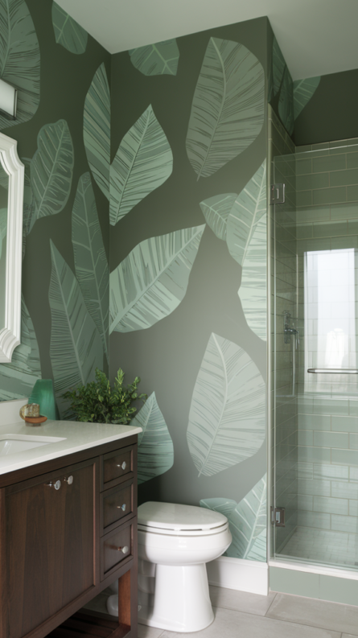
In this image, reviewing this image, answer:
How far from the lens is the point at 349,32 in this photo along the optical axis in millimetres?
3016

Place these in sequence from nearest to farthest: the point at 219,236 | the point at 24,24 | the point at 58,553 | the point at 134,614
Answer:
the point at 58,553 → the point at 134,614 → the point at 24,24 → the point at 219,236

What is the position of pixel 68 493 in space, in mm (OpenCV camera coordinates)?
(-342, 542, 1605)

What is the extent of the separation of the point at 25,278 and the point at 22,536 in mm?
1255

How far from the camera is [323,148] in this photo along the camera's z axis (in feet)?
10.2

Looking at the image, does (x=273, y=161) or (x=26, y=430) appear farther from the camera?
(x=273, y=161)

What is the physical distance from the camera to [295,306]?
2.87 metres

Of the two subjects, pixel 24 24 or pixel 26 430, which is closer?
pixel 26 430

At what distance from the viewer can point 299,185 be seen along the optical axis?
2931mm

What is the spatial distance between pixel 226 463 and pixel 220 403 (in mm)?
311

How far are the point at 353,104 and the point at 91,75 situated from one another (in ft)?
5.29

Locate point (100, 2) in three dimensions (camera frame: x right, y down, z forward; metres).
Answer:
(-0.39, -1.53, 2.68)

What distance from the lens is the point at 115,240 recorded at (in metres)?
3.08

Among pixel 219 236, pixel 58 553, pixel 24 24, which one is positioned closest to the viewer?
pixel 58 553

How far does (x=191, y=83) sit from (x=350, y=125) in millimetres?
1099

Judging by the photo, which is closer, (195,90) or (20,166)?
(20,166)

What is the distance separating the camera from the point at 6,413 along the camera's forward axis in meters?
2.13

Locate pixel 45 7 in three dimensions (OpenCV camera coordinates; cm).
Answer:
(-63, -145, 256)

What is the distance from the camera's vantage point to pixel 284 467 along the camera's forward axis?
2.76m

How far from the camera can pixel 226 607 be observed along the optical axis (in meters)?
2.42

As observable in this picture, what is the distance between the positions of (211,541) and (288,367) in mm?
1028

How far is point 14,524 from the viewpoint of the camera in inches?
53.5

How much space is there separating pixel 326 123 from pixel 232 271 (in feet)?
4.49
